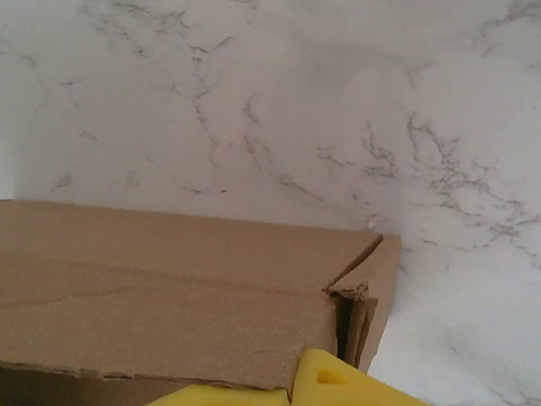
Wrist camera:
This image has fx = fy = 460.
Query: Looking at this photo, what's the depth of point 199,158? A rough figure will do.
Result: 31 centimeters
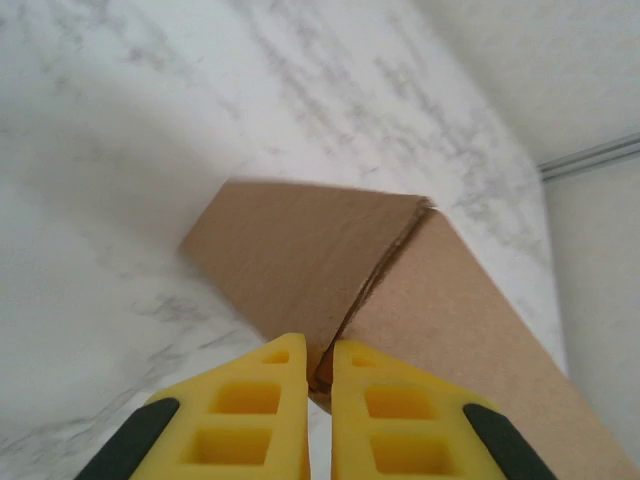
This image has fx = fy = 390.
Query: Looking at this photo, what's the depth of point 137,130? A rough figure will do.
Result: 22 centimeters
